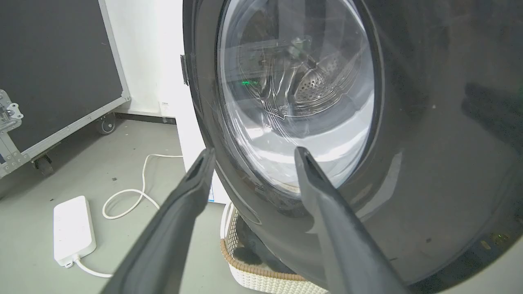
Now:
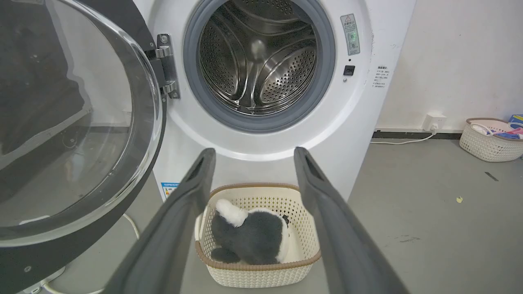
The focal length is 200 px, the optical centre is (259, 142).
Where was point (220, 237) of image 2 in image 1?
[244, 237]
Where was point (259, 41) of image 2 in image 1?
[298, 39]
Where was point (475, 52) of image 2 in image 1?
out of view
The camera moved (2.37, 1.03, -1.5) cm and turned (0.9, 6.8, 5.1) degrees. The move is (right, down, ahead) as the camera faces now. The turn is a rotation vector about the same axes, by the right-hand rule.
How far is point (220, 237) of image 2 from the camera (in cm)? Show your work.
Match in image 1: (244, 237)
Lens distortion: small
Corrected for the turn = (244, 237) rotated by (-0.9, -6.8, -5.1) degrees = (229, 244)
Disparity in x = 229 - 220 = 9 px, too small to triangulate
Depth by eye ≈ 53.9 cm
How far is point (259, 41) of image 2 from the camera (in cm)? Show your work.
Match in image 1: (298, 39)
Lens distortion: small
Corrected for the turn = (298, 39) rotated by (-0.9, -6.8, -5.1) degrees = (265, 42)
Disparity in x = 265 - 259 = 6 px, too small to triangulate
Depth by eye ≈ 74.0 cm
